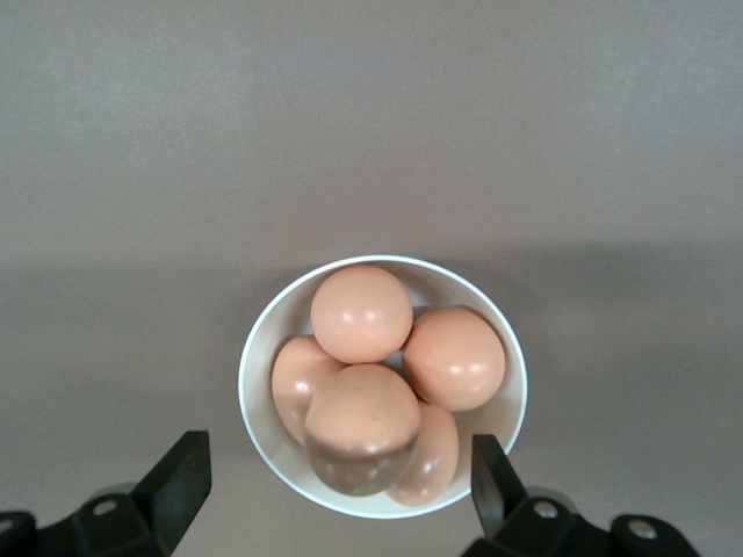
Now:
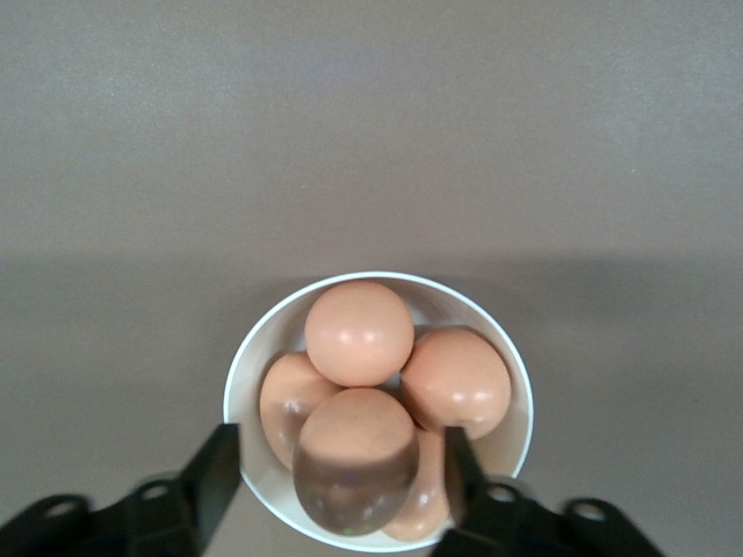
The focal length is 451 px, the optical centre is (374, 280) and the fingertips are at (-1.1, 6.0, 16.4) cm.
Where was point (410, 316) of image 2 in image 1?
[409, 297]
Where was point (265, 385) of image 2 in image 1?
[276, 367]
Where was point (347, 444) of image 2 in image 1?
[353, 414]
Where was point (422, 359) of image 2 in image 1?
[421, 336]
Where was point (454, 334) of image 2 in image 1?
[452, 313]
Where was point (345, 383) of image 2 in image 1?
[349, 360]
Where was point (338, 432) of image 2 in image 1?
[344, 404]
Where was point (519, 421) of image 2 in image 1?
[515, 391]
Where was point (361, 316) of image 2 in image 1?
[362, 297]
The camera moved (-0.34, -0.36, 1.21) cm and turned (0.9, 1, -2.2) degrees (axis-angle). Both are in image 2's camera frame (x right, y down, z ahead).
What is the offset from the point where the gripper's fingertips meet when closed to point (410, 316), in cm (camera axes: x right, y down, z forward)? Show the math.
In image 1: (409, 297)
Lens distortion: small
Without the rotation = (409, 297) rotated by (-0.9, -1, 2.2) degrees = (400, 305)
Shift in y = 305 - 316 = -11 px
Pixels from centre = 305 - 280 = 25 px
Depth = (focal length * move down - pixels from centre * move ahead) / shift = (451 * (-0.36) - 25 * 1.21) / (-11) = (-162.36 - 30.25) / (-11) = -192.61 / (-11) = 17.5 cm
Right of the camera = (x - centre x) * depth / focal length = (410 - 374) * 17.5 / 451 = 1.4 cm
Down from the camera = (y - centre y) * depth / focal length = (316 - 280) * 17.5 / 451 = 1.4 cm
From the fingertips = (right, down, depth) - fingertips = (1.4, 1.4, 17.5) - (-1.1, 6.0, 16.4) = (2.5, -4.6, 1.1) cm
Between the fingers? no
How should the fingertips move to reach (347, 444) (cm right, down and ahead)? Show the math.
In image 1: (353, 414)
Lens distortion: small
Without the rotation = (353, 414) rotated by (-0.9, -1, 2.2) degrees = (340, 421)
Shift in y = 421 - 444 = -23 px
Pixels from centre = 421 - 280 = 141 px
Depth = (focal length * move down - pixels from centre * move ahead) / shift = (451 * (-0.36) - 141 * 1.21) / (-23) = (-162.36 - 170.61) / (-23) = -332.97 / (-23) = 14.5 cm
Right of the camera = (x - centre x) * depth / focal length = (347 - 374) * 14.5 / 451 = -0.9 cm
Down from the camera = (y - centre y) * depth / focal length = (444 - 280) * 14.5 / 451 = 5.3 cm
From the fingertips = (right, down, depth) - fingertips = (-0.9, 5.3, 14.5) - (-1.1, 6.0, 16.4) = (0.2, -0.7, -1.9) cm
Between the fingers? yes
